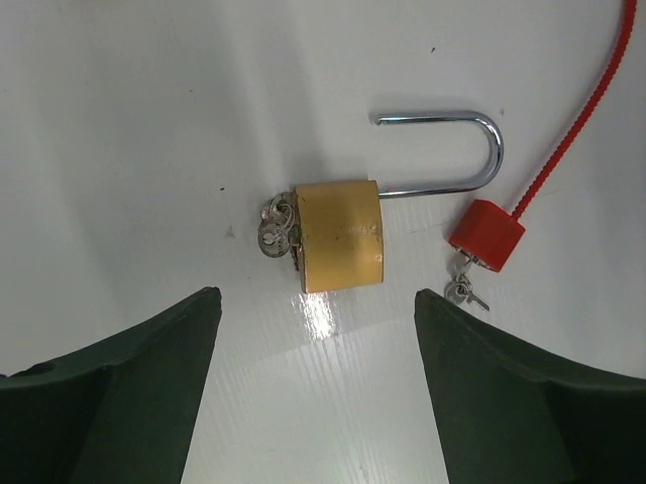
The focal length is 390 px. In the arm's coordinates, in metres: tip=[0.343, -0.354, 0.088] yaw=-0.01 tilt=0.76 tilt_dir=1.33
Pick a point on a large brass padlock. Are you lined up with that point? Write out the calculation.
Large brass padlock: at (340, 234)
Where the gripper would land, going straight down: (289, 262)
Error right in the image: about 0.025 m
Error up in the image: about 0.018 m
Image right, in the arm's axes = (cos(yaw), sin(yaw)) = (cos(-0.01), sin(-0.01)) = (1.000, -0.010)
Image up, in the arm's axes = (-sin(yaw), cos(yaw)) = (0.010, 1.000)
Move = error right * image right + error up * image up = 0.025 * (1.000, -0.010) + 0.018 * (0.010, 1.000) = (0.025, 0.018) m
Goal = tip + move = (0.343, -0.354) + (0.025, 0.018) = (0.368, -0.336) m
Length of the move = sqrt(0.025^2 + 0.018^2) = 0.031 m
Lined up (within 0.02 m)? 0.031 >= 0.02, so no
